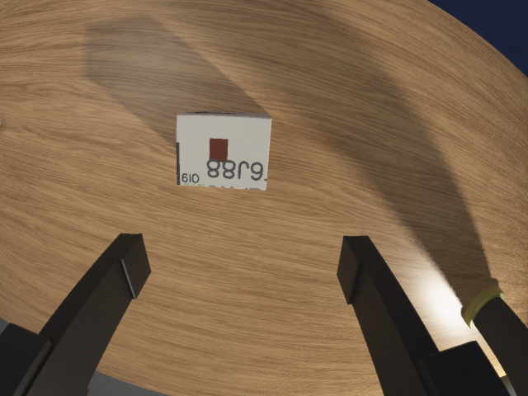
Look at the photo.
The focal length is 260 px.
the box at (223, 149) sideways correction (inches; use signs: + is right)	-0.7
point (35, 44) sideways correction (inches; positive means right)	-10.2
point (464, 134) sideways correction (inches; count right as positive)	9.4
